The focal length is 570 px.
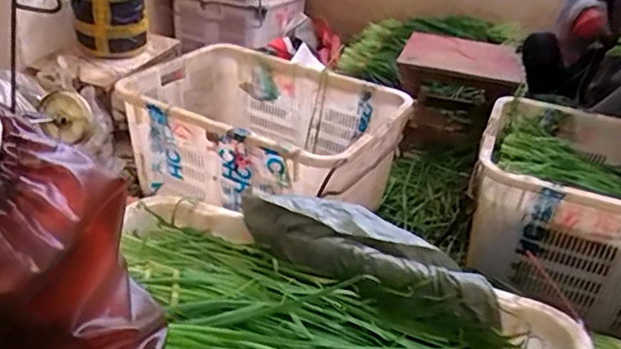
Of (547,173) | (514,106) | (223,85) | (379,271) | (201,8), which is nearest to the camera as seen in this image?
(379,271)

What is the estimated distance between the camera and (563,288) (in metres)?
1.351

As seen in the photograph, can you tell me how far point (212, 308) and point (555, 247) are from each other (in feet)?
2.981

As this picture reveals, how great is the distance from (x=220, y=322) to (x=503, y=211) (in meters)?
0.795

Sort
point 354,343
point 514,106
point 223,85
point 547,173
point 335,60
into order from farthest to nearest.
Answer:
1. point 335,60
2. point 223,85
3. point 514,106
4. point 547,173
5. point 354,343

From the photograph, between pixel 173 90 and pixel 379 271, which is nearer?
pixel 379 271

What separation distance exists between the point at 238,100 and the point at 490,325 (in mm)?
1279

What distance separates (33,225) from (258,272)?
0.553 metres

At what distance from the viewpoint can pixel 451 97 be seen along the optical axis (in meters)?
2.442

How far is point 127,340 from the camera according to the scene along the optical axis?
335mm

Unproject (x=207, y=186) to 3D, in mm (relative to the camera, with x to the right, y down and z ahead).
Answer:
(-262, 30, 1442)

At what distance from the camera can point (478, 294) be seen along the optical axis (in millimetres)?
793

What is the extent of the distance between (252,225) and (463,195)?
101.4 cm

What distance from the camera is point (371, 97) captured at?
64.19 inches

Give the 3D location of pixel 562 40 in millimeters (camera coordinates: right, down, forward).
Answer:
(947, -504, 2124)

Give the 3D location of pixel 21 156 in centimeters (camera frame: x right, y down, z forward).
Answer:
(-15.0, -0.9, 29.4)

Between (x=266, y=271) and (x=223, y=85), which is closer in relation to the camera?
(x=266, y=271)

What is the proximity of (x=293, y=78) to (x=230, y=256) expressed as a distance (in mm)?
979

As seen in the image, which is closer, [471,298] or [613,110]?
[471,298]

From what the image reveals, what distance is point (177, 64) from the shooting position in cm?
172.3

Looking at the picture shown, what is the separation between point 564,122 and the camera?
1.637 m

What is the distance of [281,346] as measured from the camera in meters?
0.684

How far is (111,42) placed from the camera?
1.850 m
